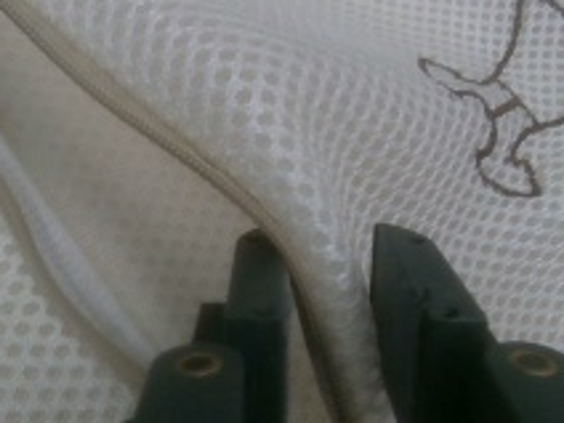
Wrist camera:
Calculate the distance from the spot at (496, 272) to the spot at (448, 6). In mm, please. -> Approximately 83 mm.
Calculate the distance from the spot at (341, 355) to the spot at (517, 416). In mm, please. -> Approximately 37 mm.
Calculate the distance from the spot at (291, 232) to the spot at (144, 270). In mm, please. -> Approximately 35 mm.
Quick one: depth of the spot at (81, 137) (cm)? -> 11.3 cm.
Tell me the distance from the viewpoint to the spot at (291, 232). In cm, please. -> 9.4 cm from the camera.
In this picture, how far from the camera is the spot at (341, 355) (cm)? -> Somewhere near 9.6 cm.
